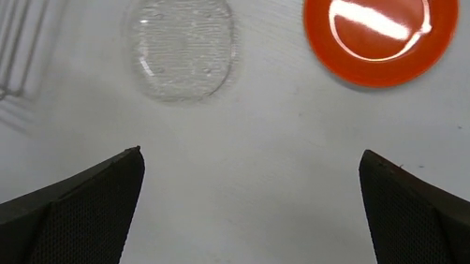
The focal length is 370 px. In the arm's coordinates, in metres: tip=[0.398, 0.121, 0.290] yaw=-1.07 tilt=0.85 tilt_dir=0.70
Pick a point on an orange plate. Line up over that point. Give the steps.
Orange plate: pixel (381, 7)
Where the gripper would land: (313, 116)
Offset right in the image ≈ 0.070 m
Offset up in the image ≈ 0.118 m
Image right, in the arm's axes = (cos(yaw), sin(yaw)) = (cos(-1.07), sin(-1.07)) = (0.480, -0.877)
Image up, in the arm's axes = (-sin(yaw), cos(yaw)) = (0.877, 0.480)
Move = offset right · image right + offset up · image up = 0.070 · (0.480, -0.877) + 0.118 · (0.877, 0.480) = (0.137, -0.005) m
Goal = tip + move = (0.398, 0.121) + (0.137, -0.005) = (0.535, 0.116) m
Distance to move = √(0.137² + (-0.005)²) = 0.137 m
Lined up already (within 0.02 m)? 0.137 ≥ 0.02, so no
